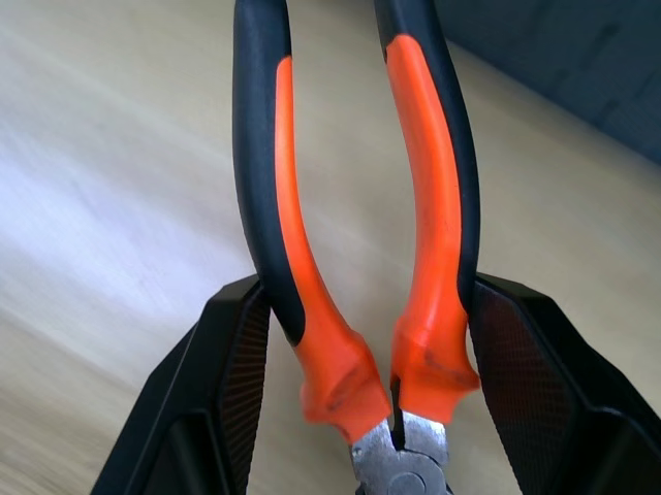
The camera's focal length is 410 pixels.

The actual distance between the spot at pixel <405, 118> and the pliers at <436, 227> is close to 2.5 cm.
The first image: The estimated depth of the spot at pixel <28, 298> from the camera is 14.5 cm.
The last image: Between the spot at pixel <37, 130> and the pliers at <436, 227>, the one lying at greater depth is the spot at pixel <37, 130>.
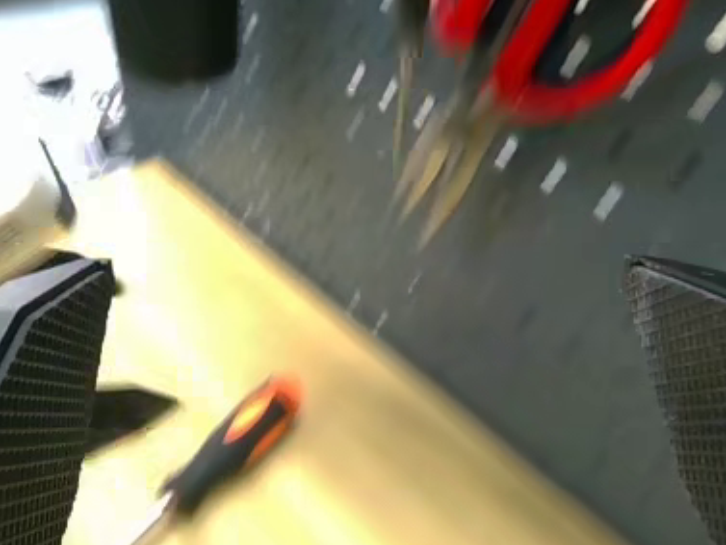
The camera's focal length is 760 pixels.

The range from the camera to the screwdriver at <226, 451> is 37.6 cm.
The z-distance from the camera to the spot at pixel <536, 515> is 36.1 cm.
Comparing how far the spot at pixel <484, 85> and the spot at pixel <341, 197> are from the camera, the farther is the spot at pixel <341, 197>.
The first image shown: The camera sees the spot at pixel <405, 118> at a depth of 8.7 cm.
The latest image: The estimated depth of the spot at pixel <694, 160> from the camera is 24.4 cm.
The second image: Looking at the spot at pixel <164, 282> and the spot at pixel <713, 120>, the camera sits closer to the spot at pixel <713, 120>.
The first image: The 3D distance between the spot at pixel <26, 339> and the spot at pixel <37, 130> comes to 8.4 cm.
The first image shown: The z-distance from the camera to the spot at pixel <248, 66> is 7.8 cm.
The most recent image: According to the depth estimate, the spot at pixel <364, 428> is 40.0 cm from the camera.
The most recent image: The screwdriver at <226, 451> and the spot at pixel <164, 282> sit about 15.4 cm from each other.
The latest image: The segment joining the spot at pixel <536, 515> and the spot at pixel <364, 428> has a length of 9.1 cm.
